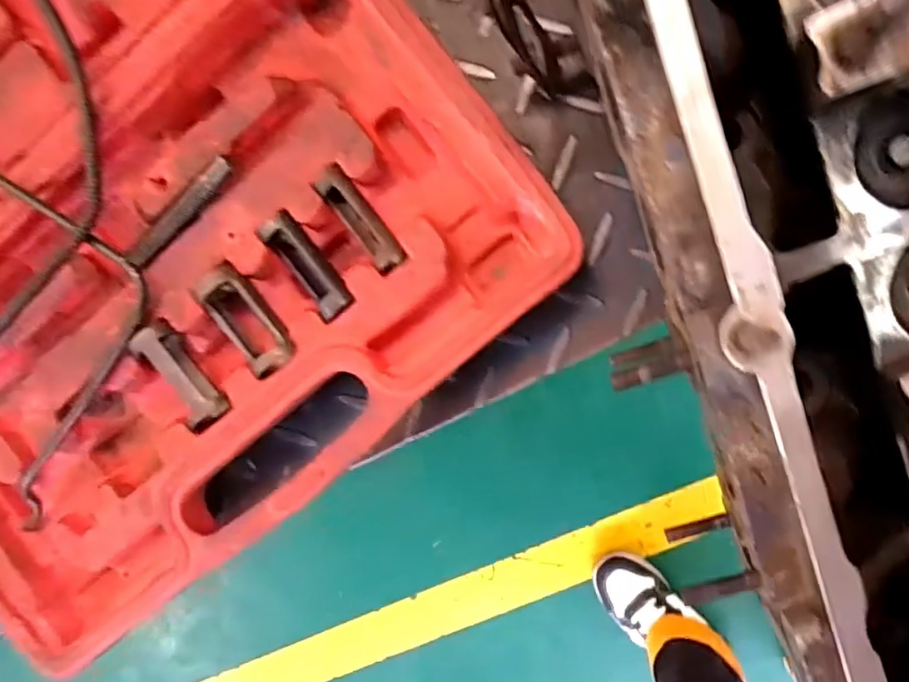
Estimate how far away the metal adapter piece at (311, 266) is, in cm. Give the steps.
Edge pixels: (271, 219), (343, 311)
Real size ≈ 5.3 cm
Apparent size = √((343 - 271)² + (311 - 219)²) = 117 px
Focal length ≈ 640 px
Distance from the camera = focal length × real size / apparent size = 640 × 5.3 / 117 = 29.0 cm
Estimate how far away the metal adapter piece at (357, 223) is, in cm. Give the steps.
Edge pixels: (323, 172), (397, 267)
Real size ≈ 5.4 cm
Apparent size = √((397 - 323)² + (267 - 172)²) = 120 px
Distance from the camera = focal length × real size / apparent size = 640 × 5.4 / 120 = 28.8 cm
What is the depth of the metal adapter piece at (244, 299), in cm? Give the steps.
Edge pixels: (212, 272), (283, 366)
Real size ≈ 5.4 cm
Apparent size = √((283 - 212)² + (366 - 272)²) = 118 px
Distance from the camera = focal length × real size / apparent size = 640 × 5.4 / 118 = 29.3 cm
